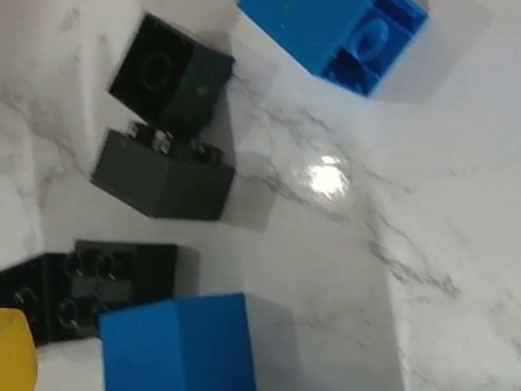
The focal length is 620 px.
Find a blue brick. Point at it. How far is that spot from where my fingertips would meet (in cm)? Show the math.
Where the fingertips would meet: at (336, 346), depth ≈ 9.3 cm
Blue brick: at (179, 360), depth ≈ 16.7 cm
Forward = object depth - fingertip depth = 16.7 - 9.3 = 7.4 cm
Right of the fingertips ≈ -4.3 cm
Down from the fingertips ≈ 3.3 cm
Distance = √(forward² + right² + down²) = √(7.4² + (-4.3)² + 3.3²) = 9.2 cm
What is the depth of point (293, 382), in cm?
18.4
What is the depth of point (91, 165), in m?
0.247
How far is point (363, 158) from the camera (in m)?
0.186
